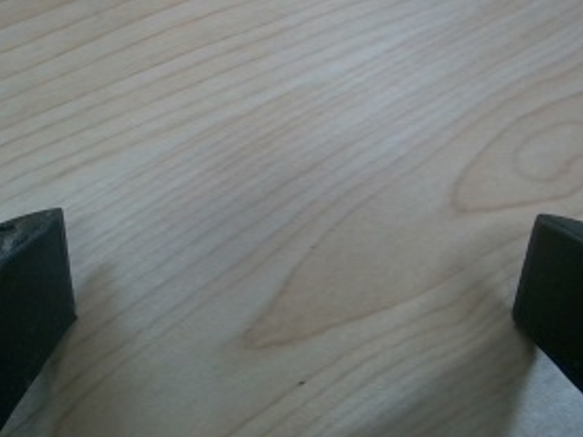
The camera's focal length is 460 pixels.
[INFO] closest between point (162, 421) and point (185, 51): Point (162, 421)
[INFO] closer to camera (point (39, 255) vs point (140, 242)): Point (39, 255)
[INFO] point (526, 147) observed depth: 4.8 in
